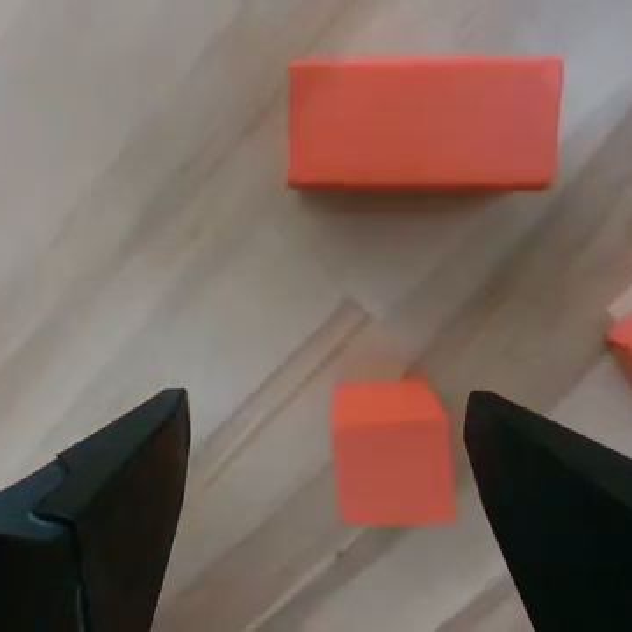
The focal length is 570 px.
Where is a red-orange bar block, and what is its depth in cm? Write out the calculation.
Location: (402, 123)
Edges: (290, 123), (557, 123)
Size in pixels = 557 − 290 = 267 px
True size ≈ 5.7 cm
Distance from the camera = focal length × true size ÷ size in pixels = 570 × 5.7 ÷ 267 = 12.2 cm
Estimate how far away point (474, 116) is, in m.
0.122
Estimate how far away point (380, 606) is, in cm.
17.6
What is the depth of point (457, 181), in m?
0.126
